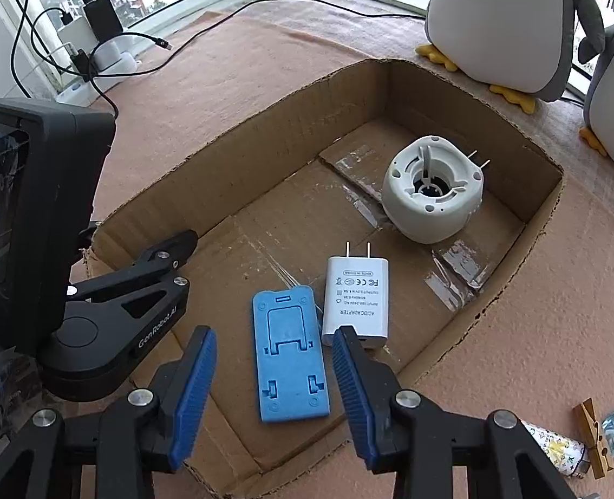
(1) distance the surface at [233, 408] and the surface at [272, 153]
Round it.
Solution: 0.17 m
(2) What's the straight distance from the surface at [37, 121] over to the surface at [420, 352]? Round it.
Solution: 0.21 m
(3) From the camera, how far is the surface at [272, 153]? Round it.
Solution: 0.23 m
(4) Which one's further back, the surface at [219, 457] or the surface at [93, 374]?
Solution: the surface at [219, 457]
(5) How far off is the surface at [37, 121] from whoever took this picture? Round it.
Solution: 0.07 m
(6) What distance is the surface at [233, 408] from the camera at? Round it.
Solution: 0.18 m
